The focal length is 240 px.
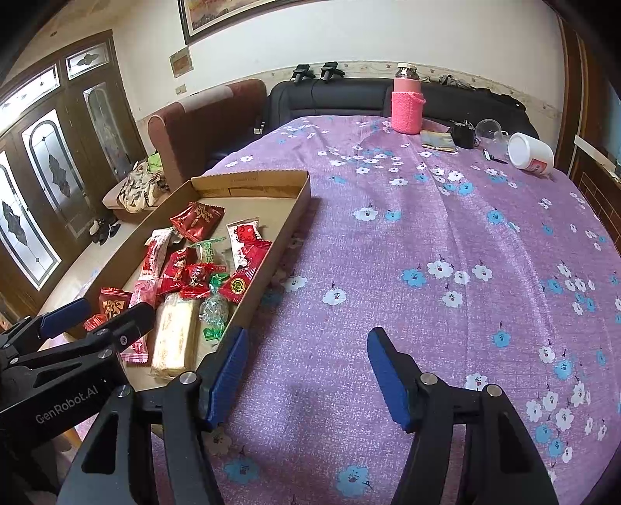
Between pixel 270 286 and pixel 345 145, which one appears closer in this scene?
pixel 270 286

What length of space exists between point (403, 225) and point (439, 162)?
194mm

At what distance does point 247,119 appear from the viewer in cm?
147.4

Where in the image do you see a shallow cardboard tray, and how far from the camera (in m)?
(298, 202), 0.255 m

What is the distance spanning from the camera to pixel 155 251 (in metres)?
0.242

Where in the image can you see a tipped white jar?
(531, 152)

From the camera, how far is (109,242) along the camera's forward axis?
1.928 meters

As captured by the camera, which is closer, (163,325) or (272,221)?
(163,325)

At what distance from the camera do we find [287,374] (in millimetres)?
161

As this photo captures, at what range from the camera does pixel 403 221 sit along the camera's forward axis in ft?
0.851

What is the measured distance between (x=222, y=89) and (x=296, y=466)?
180.2cm

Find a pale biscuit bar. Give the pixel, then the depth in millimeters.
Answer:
(174, 330), 178 millimeters

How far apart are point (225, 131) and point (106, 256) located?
1.721 meters

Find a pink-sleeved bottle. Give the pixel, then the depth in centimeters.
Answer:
[405,107], 43.9 centimeters

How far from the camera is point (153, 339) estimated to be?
185mm

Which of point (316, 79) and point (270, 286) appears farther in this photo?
point (316, 79)

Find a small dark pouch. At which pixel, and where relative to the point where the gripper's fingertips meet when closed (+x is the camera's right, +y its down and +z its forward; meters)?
(464, 134), offset (0.371, -0.352, 0.279)

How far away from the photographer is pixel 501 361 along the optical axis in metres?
0.135

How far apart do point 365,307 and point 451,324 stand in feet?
0.251

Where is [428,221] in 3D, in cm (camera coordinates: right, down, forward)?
(14.5, -5.6, 25.5)

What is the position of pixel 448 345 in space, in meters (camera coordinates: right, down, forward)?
(0.111, 0.061, 0.156)

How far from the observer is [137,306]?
11.8 cm
